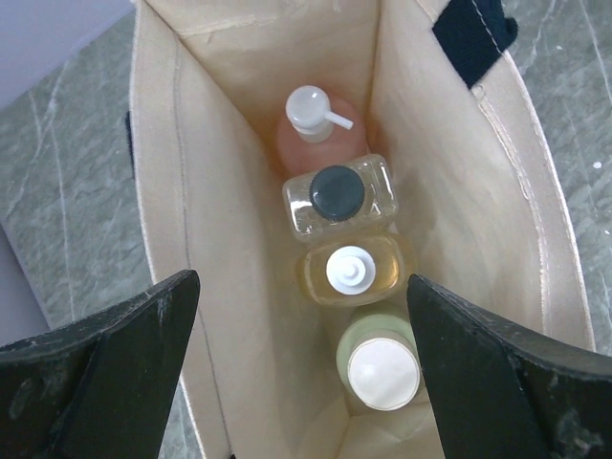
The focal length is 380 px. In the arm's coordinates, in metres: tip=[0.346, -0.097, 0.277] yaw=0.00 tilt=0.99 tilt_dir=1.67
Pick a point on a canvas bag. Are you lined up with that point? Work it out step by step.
Canvas bag: at (239, 143)
Going straight down, the gripper lands at: (330, 277)
Offset right in the image ≈ -0.066 m
Offset up in the image ≈ 0.095 m
Image right, in the arm's axes = (cos(yaw), sin(yaw)) = (cos(0.00), sin(0.00)) = (1.000, 0.000)
Image up, in the arm's axes = (-sin(yaw), cos(yaw)) = (0.000, 1.000)
Move = offset right × image right + offset up × image up = -0.066 × (1.000, 0.000) + 0.095 × (0.000, 1.000) = (-0.066, 0.095) m
Target = tip + move = (0.346, -0.097) + (-0.066, 0.095) = (0.280, -0.002) m
Length of the move = √((-0.066)² + 0.095²) = 0.116 m
Lined up (within 0.02 m)? 0.116 ≥ 0.02, so no
